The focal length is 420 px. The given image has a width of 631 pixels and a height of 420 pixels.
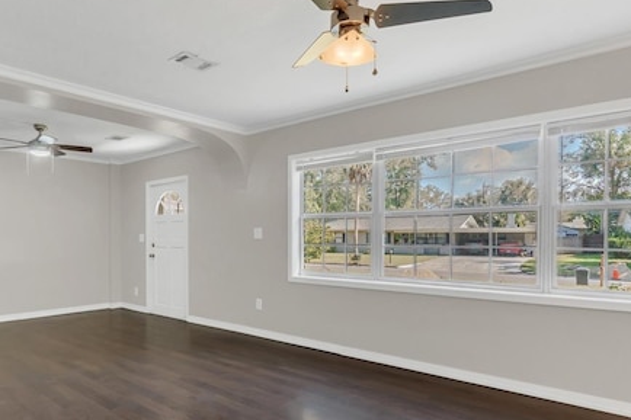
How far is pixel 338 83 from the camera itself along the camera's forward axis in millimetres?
3815

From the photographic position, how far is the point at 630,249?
3287 mm

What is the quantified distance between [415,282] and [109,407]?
2829 millimetres

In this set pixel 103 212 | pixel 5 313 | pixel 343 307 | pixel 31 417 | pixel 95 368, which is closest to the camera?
pixel 31 417

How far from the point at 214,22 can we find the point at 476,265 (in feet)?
9.43

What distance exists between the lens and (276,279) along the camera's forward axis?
195 inches

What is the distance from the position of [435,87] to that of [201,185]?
3330 millimetres

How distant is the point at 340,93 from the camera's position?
4106mm

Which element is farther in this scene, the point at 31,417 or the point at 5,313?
the point at 5,313

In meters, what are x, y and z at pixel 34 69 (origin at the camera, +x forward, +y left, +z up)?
(3.17, 2.20, 1.10)

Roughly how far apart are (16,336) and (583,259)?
5.90m

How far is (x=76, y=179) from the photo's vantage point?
6.53 metres

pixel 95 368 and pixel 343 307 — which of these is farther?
pixel 343 307

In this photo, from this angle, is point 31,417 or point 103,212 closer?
point 31,417

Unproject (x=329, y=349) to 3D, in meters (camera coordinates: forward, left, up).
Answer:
(4.47, -0.13, -1.50)

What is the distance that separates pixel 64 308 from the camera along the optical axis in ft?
20.5

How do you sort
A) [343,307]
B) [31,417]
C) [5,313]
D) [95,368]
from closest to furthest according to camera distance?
[31,417] < [95,368] < [343,307] < [5,313]

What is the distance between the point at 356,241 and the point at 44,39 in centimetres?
324

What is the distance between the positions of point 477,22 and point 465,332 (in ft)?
7.79

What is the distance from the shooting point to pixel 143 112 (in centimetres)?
411

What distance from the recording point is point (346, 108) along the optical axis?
4.51 m

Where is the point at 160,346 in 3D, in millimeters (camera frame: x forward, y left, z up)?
(4487, 1743, -1534)

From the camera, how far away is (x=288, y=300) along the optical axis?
15.9ft
